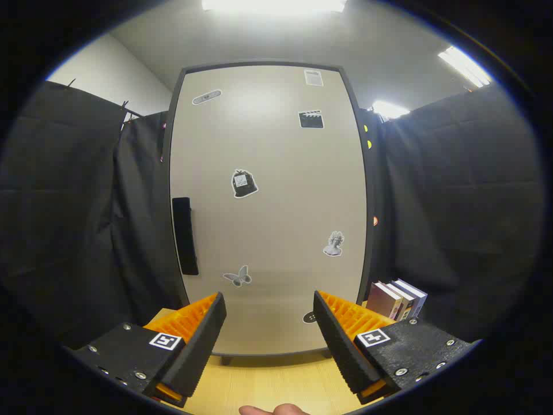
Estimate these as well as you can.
Q1. the surface at (297, 304) vs the dark vertical handle near (185, 235), which is further away
A1. the surface at (297, 304)

Q2. the surface at (286, 326) vs the surface at (120, 270), which is further away
A2. the surface at (120, 270)

Q3. Depth of the butterfly near (237, 276) from the viewer?
A3. 303 mm

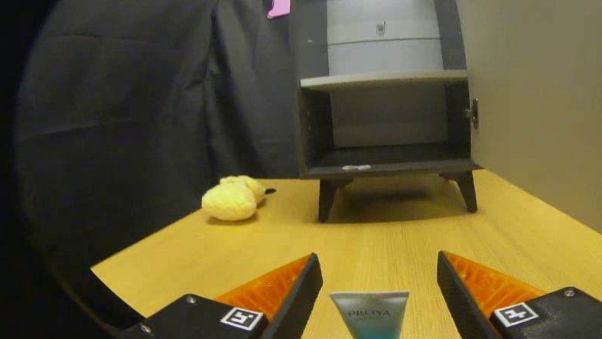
Q4. the cabinet near (383, 57) vs the surface at (243, 302), which is further away
A4. the cabinet near (383, 57)

Q5. the yellow plush toy near (232, 199) vs the wooden table near (574, 248), which is further away
A5. the yellow plush toy

Q6. Depth of the surface at (479, 154) from the viewer?
A6. 355 mm

